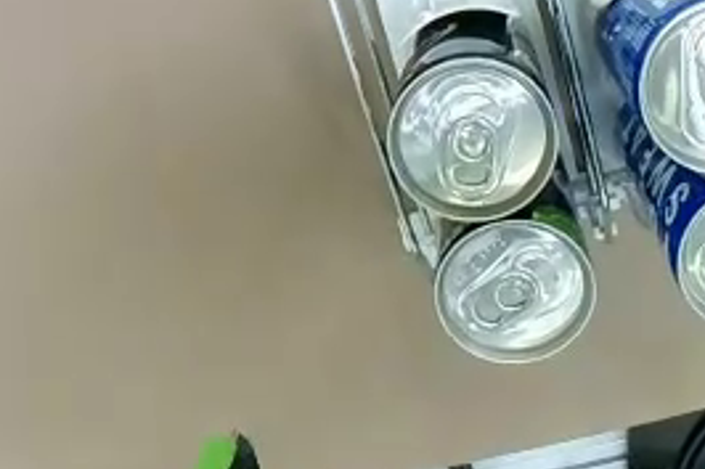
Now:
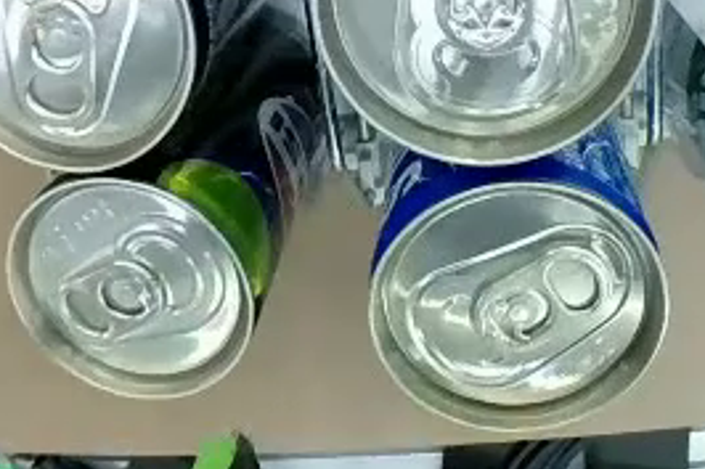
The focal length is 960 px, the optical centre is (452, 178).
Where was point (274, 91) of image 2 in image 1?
hidden
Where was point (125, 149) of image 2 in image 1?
[515, 200]
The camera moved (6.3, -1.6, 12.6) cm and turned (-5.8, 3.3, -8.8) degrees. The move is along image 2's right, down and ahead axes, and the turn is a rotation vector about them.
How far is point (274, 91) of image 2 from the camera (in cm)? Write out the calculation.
Match in image 1: hidden, so can't triangulate
Depth by eye ≈ 23.2 cm
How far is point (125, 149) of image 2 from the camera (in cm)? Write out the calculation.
Match in image 1: (515, 200)
Lens distortion: too large to triangulate
Depth by eye ≈ 16.8 cm
